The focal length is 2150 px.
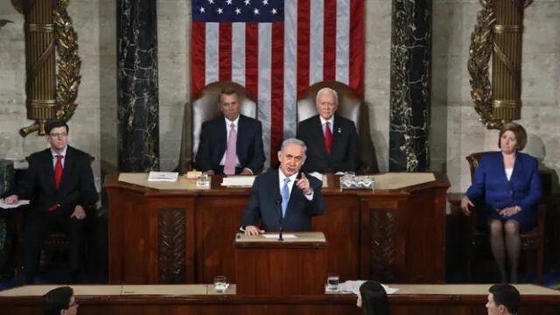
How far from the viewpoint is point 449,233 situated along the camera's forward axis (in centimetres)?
2270

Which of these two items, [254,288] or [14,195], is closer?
[254,288]

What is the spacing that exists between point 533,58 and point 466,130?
1.12 metres

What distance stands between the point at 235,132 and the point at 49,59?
2.38 metres

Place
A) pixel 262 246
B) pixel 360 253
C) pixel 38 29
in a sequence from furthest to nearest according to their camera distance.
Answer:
pixel 38 29, pixel 360 253, pixel 262 246

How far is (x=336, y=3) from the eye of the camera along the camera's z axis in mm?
23484

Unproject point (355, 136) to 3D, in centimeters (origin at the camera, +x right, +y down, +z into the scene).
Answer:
(77, -21, 2177)

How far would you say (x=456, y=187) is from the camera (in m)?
23.9

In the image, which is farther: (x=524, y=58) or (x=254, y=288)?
(x=524, y=58)

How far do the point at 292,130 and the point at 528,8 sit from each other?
115 inches

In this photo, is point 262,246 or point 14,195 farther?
point 14,195

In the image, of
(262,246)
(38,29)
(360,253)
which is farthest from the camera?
(38,29)

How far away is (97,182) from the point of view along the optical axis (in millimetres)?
23562

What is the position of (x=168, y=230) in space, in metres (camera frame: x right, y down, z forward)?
(-0.94, 0.62, 18.16)

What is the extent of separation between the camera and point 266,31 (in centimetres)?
2356

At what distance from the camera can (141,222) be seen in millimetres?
18594

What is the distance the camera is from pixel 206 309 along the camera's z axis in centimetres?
1416

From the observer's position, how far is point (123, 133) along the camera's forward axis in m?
22.8

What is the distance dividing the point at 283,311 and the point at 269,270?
11.2 inches

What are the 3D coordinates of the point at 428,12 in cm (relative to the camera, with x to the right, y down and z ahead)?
(157, -153, 2270)

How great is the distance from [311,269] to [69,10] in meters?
9.57

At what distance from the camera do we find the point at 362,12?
2356 cm

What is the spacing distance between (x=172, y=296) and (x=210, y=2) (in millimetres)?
9533
